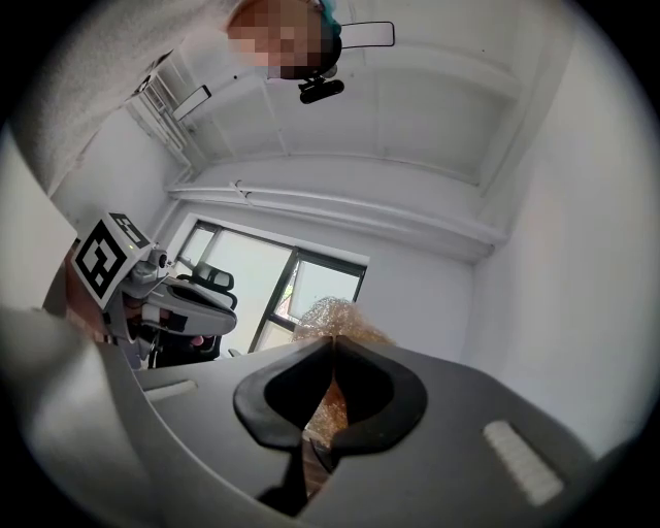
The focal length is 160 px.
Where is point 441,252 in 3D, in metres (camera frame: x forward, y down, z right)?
(1.281, -0.085, 1.041)

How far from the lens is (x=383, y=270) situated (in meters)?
1.371

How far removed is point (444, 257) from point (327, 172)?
1.694 metres

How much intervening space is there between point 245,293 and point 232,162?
2.745m

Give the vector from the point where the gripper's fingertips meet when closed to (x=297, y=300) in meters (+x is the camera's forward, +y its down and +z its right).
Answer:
(1.683, 0.413, -0.384)

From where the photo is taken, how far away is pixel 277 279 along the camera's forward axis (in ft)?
5.998

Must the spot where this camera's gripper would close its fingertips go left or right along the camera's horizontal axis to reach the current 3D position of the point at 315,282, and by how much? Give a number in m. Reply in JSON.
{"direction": "left", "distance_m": 0.177}

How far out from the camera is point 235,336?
1704 mm

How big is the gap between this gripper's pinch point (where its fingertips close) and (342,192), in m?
1.221

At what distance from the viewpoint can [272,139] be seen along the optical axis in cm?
207.4

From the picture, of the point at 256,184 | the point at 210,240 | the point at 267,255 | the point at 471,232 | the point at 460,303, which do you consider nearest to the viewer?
the point at 471,232

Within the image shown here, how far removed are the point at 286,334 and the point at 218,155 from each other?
3.878m

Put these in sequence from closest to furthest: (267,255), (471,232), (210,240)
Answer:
(471,232) → (267,255) → (210,240)

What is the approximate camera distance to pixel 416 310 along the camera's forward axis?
118.8cm

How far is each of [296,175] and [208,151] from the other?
267.0cm

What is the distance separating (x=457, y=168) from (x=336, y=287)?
2.183m

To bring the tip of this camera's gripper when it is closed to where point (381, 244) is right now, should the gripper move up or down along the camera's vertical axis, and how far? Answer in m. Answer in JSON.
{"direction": "up", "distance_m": 0.211}

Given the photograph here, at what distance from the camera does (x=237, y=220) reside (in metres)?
2.005

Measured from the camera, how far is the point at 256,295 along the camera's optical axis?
186.9 centimetres

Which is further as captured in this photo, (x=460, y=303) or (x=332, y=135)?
(x=332, y=135)

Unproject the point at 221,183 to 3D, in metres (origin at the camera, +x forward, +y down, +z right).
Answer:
(1.639, -1.003, -1.402)

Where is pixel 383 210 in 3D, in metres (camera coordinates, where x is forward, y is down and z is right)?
(1.137, -0.388, 0.404)

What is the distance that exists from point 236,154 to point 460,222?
377.7 centimetres

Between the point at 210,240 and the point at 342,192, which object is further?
the point at 210,240

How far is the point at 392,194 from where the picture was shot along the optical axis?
5.150 ft

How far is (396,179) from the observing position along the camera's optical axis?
1.642 meters

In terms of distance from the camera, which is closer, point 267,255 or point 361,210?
point 361,210
